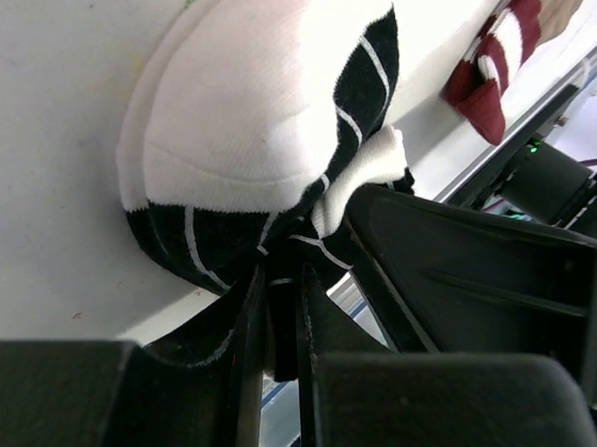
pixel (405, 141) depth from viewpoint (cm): 18.9
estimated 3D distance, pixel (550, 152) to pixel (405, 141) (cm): 25.0
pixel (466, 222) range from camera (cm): 14.0
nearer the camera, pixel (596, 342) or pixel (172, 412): pixel (172, 412)
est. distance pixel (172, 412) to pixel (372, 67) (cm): 8.6
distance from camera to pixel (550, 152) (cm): 36.6
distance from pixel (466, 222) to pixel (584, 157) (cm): 66.2
